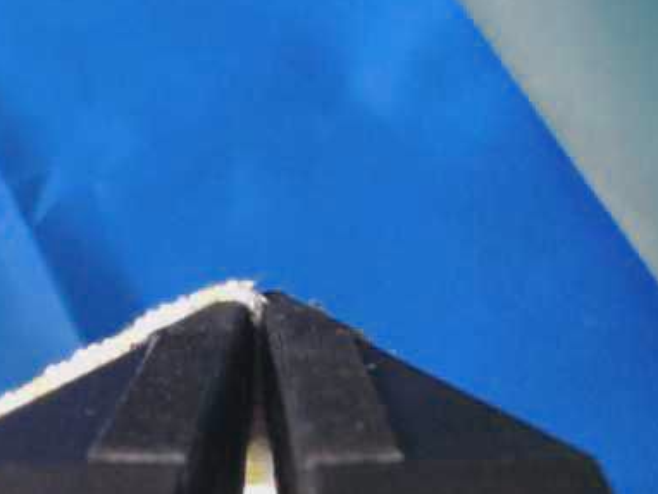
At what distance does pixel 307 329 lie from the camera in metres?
0.13

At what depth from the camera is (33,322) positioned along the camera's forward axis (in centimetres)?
30.6

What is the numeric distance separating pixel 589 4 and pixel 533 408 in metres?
0.12

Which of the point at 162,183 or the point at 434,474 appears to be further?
the point at 162,183

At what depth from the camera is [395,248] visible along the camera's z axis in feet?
1.05

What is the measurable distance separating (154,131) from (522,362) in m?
0.13

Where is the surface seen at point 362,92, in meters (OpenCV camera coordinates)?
(0.010, -0.047, 0.341)

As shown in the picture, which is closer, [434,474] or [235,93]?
[434,474]

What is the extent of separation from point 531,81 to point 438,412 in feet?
0.83

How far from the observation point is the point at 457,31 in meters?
0.35

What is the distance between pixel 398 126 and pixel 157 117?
0.236 feet

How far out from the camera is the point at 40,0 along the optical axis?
13.66 inches

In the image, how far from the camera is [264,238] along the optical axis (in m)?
0.32

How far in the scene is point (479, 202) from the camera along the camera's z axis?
0.33 m

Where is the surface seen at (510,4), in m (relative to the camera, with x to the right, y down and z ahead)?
(0.054, -0.073, 0.342)

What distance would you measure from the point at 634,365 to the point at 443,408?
0.23 metres

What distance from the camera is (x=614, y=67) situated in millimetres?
328

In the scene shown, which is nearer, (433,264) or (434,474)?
(434,474)

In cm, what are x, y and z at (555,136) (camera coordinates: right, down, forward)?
(6.7, -3.3, 33.7)

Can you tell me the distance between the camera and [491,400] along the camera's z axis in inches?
12.08

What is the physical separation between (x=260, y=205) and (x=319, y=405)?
0.23 metres
